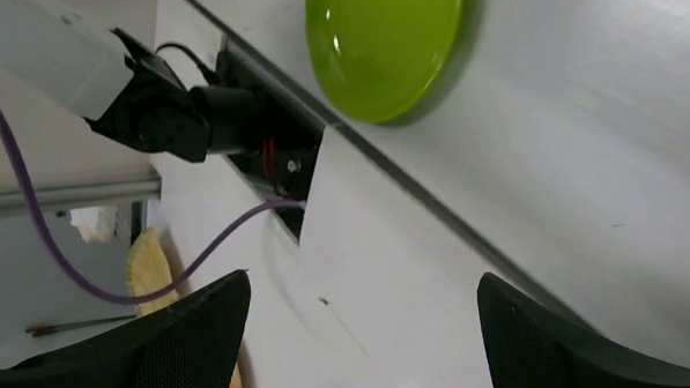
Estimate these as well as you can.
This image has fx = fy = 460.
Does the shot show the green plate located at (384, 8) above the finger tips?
Yes.
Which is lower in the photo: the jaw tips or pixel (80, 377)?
Pixel (80, 377).
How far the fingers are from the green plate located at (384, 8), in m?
0.233 m.
